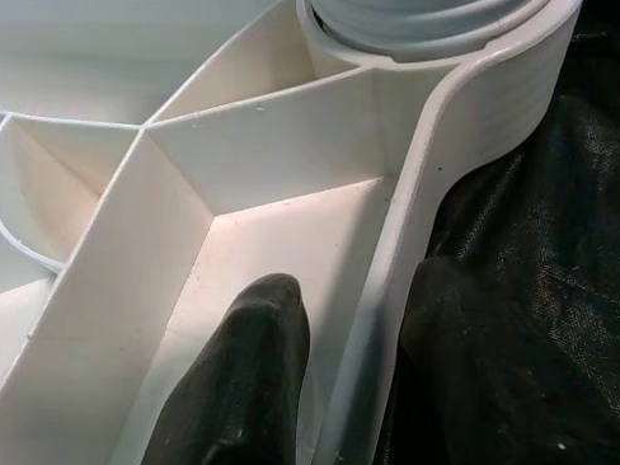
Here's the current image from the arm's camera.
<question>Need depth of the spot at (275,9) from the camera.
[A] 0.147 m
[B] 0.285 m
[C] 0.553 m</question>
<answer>[A]</answer>
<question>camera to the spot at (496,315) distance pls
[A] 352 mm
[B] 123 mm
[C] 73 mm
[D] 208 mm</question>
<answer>[C]</answer>
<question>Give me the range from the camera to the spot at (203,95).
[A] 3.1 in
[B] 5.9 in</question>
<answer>[B]</answer>
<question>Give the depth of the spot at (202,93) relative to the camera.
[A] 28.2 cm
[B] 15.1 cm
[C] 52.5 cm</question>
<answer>[B]</answer>
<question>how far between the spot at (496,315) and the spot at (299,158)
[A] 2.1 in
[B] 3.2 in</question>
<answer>[B]</answer>
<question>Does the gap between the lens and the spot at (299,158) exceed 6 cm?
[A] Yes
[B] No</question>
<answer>[A]</answer>
